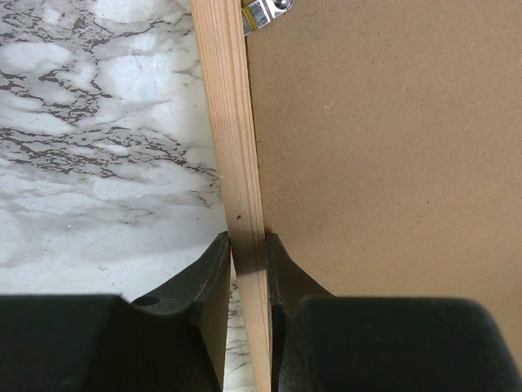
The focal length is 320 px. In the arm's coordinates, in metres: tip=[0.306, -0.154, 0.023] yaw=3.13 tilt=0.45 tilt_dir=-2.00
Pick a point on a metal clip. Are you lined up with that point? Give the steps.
Metal clip: at (259, 12)
Where the gripper would land: (249, 240)
Error right in the image ≈ 0.006 m
Error up in the image ≈ 0.093 m
Image right, in the arm's axes = (cos(yaw), sin(yaw)) = (cos(3.13), sin(3.13)) = (-1.000, 0.012)
Image up, in the arm's axes = (-sin(yaw), cos(yaw)) = (-0.012, -1.000)
Move = error right × image right + error up × image up = 0.006 × (-1.000, 0.012) + 0.093 × (-0.012, -1.000) = (-0.007, -0.093) m
New position = tip + move = (0.306, -0.154) + (-0.007, -0.093) = (0.299, -0.247) m
Length of the move = √((-0.007)² + (-0.093)²) = 0.093 m
Lined up (within 0.02 m)? 0.093 ≥ 0.02, so no
